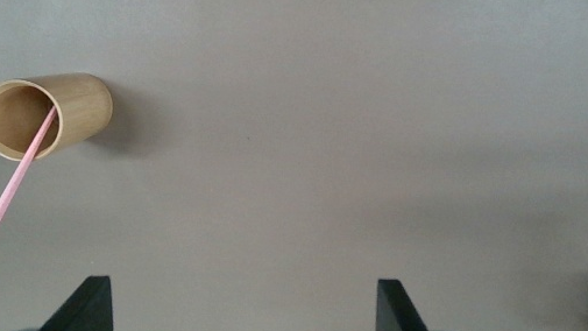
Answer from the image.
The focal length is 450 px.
To reach the cup, the hand has to go left.
Ignoring sideways offset, the cup is ahead of the fingertips along the approach axis by 0.316m.
Pointing the TCP at the cup means moving it in the image up.
